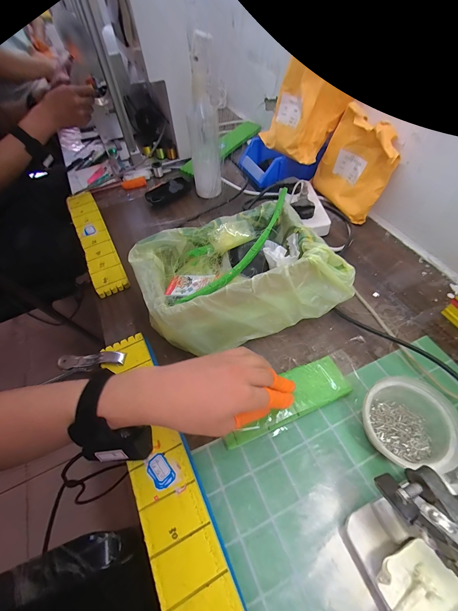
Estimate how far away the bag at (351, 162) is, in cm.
54.5
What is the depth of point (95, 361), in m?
0.388
